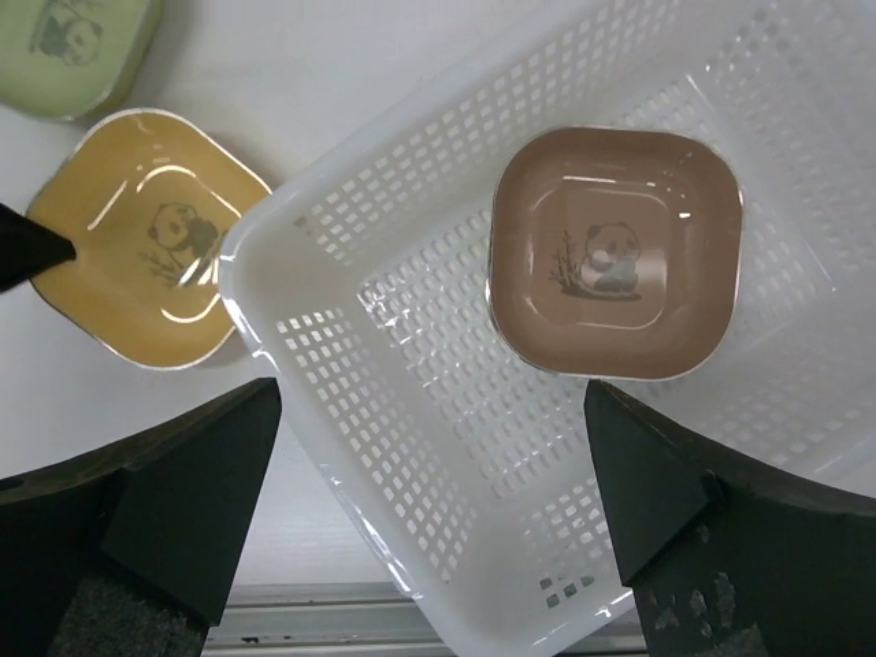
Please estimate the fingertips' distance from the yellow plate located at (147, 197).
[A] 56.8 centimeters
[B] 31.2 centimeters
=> B
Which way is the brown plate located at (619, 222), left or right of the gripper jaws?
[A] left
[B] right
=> B
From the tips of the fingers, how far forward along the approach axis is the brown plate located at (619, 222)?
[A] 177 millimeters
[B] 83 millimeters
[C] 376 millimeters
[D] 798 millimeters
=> A
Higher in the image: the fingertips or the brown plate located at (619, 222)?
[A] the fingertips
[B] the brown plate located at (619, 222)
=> B
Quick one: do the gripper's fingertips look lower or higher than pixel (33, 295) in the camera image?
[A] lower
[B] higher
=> A
